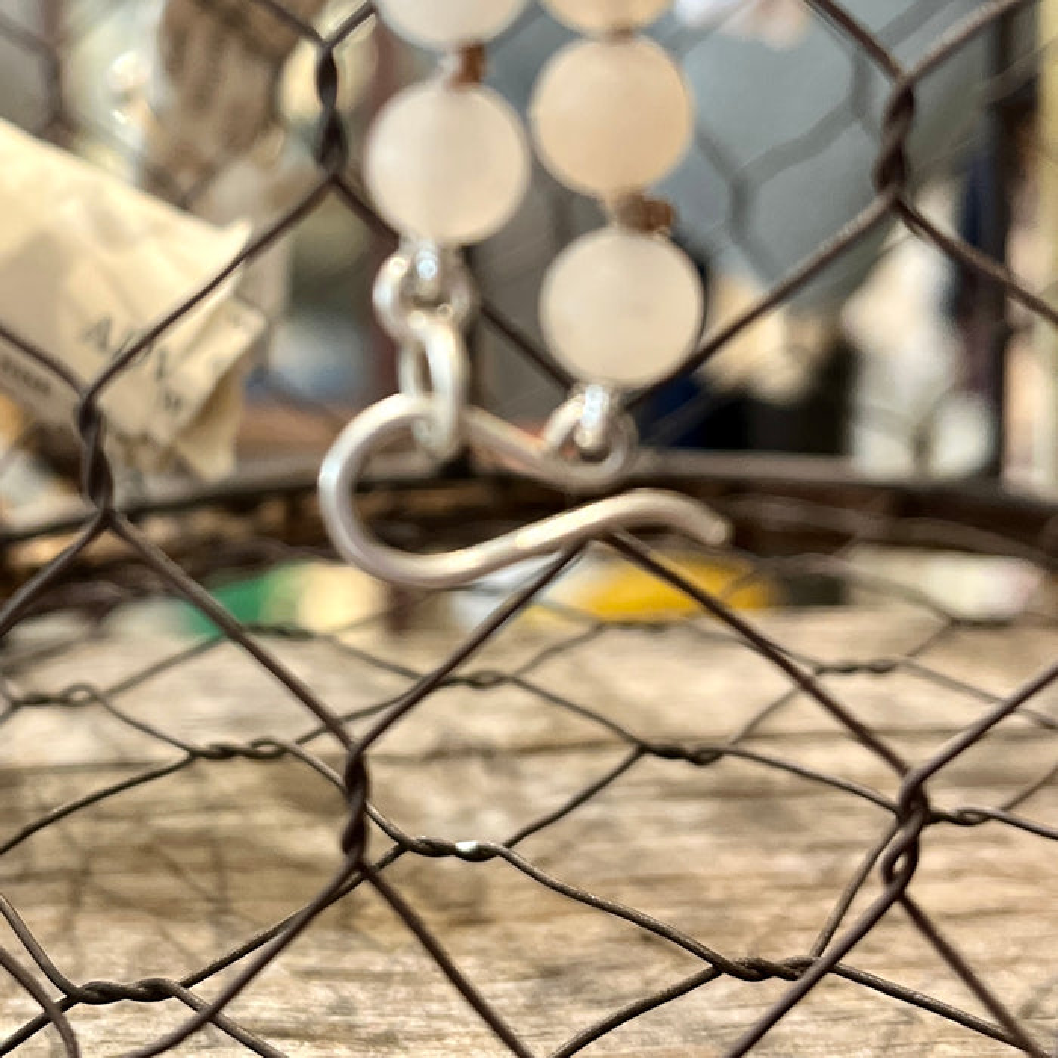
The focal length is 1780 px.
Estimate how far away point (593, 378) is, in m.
0.114
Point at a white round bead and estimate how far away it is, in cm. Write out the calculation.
Pixel: (621, 307)
Edges: (540, 307), (703, 307)
Apparent size = 703 − 540 = 163 px
Actual size ≈ 1.0 cm
Distance from the camera = focal length × actual size / apparent size = 1780 × 1.0 / 163 = 10.9 cm
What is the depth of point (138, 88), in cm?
14.6
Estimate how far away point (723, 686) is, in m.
0.168
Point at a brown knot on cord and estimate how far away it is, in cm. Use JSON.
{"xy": [641, 213], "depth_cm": 11.5}
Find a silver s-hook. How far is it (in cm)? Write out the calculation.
Pixel: (507, 543)
Edges: (319, 485), (724, 522)
Apparent size = √((724 − 319)² + (522 − 485)²) = 407 px
Actual size ≈ 2.3 cm
Distance from the camera = focal length × actual size / apparent size = 1780 × 2.3 / 407 = 10.1 cm
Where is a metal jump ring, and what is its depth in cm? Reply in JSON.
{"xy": [436, 381], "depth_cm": 10.1}
